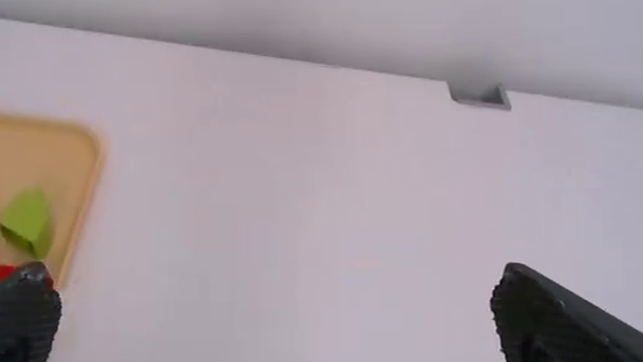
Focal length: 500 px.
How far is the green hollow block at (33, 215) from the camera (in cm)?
33.1
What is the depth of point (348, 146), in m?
0.457
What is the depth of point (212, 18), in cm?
52.2
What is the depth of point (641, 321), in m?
0.383
